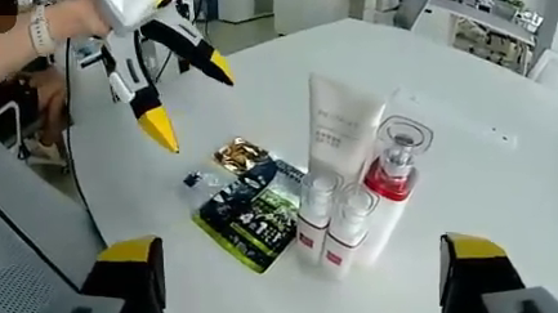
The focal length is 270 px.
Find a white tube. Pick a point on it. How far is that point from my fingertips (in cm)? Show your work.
Where the fingertips would meet: at (325, 229), depth ≈ 12.8 cm
White tube: at (347, 115), depth ≈ 19.3 cm
Ahead = object depth − fingertip depth = 19.3 − 12.8 = 6.5 cm
Right of the fingertips ≈ 2.1 cm
Down from the fingertips ≈ -5.8 cm
Distance = √(ahead² + right² + down²) = √(6.5² + 2.1² + (-5.8)²) = 9.0 cm
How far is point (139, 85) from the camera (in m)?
0.220
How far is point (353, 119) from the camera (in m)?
0.191
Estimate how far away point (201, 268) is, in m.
0.239
